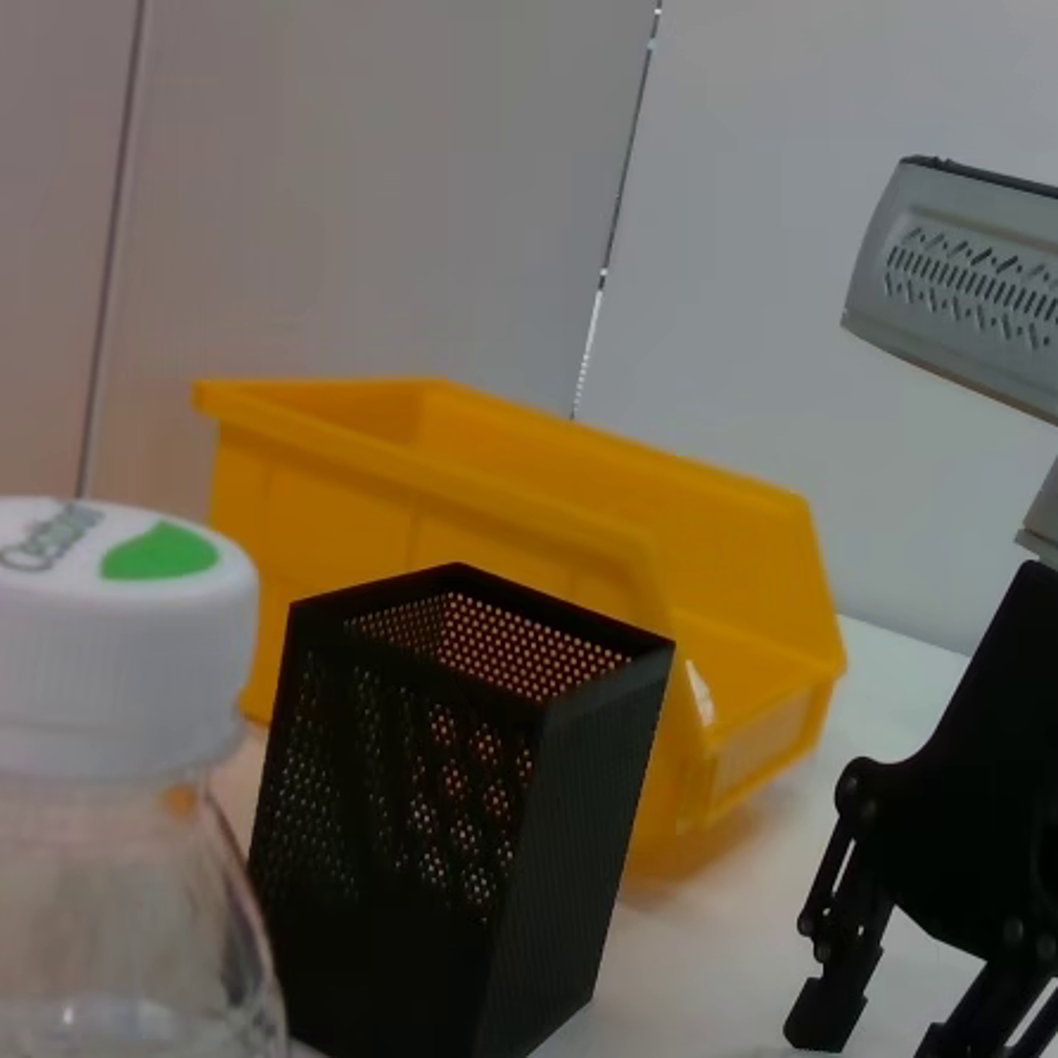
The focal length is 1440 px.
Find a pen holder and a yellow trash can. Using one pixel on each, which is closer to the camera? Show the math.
Pen holder: pixel (463, 717), depth ≈ 32.9 cm
Yellow trash can: pixel (349, 480), depth ≈ 49.2 cm
Comparison: 32.9 < 49.2
Closer to the camera: pen holder
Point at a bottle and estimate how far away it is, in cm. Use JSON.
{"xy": [138, 1006], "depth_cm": 14.2}
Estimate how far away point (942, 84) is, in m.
0.85
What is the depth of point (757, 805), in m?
0.58
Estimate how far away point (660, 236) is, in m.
0.92
